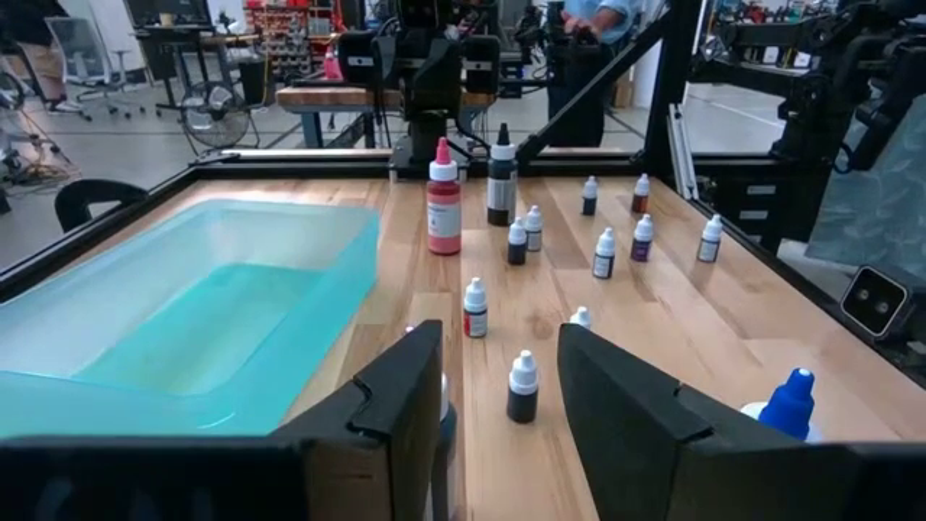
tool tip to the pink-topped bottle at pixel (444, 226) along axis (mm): 374
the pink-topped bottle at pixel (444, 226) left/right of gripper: left
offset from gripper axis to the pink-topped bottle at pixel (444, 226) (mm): left 33, then down 72
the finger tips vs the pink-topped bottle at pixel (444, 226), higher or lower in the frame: lower
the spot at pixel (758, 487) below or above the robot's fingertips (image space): below
